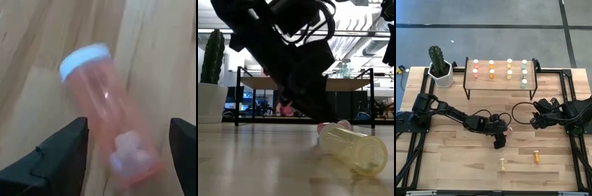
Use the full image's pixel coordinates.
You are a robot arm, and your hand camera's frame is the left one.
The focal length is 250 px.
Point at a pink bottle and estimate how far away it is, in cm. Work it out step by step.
Pixel: (108, 123)
Opposite edges: (77, 49), (142, 180)
Span in pixels = √((142 - 77)² + (180 - 49)²) = 146 px
Physical span ≈ 6.9 cm
Distance = focal length · physical span / span in pixels = 250 · 6.9 / 146 = 11.8 cm
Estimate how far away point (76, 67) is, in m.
0.115
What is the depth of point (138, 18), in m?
0.153
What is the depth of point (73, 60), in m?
0.114
